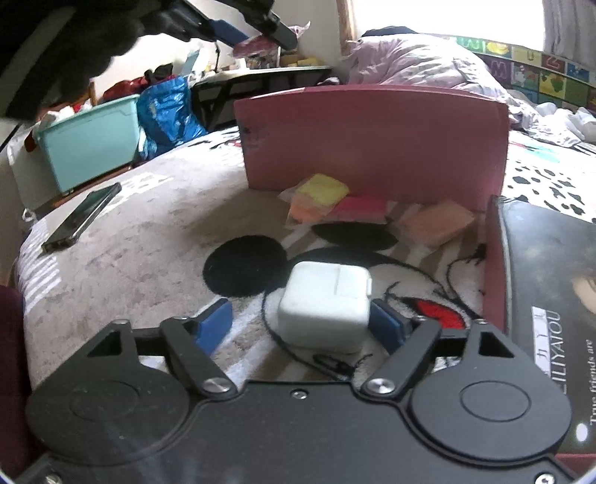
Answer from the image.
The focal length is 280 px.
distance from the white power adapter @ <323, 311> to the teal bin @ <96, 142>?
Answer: About 1188 millimeters.
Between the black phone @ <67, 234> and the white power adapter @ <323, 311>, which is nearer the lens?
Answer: The white power adapter.
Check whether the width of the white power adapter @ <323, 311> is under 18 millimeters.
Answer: No.
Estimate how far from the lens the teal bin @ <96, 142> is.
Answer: About 845 millimeters.
